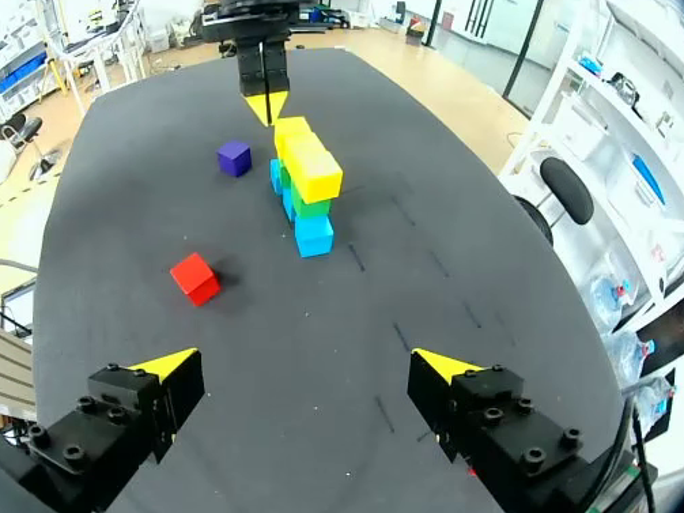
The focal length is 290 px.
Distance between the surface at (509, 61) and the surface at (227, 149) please 3988 mm
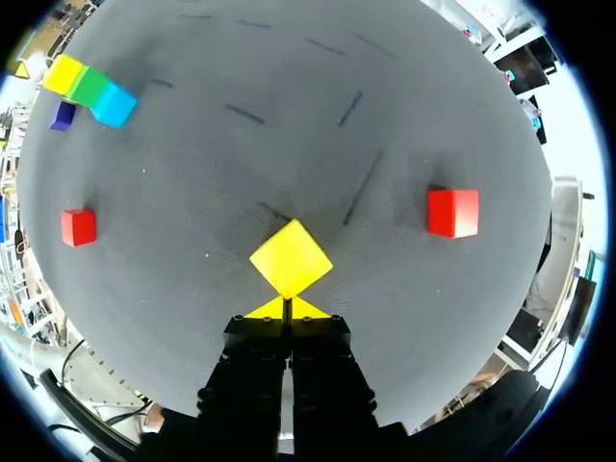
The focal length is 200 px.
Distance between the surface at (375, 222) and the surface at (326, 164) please 49 mm
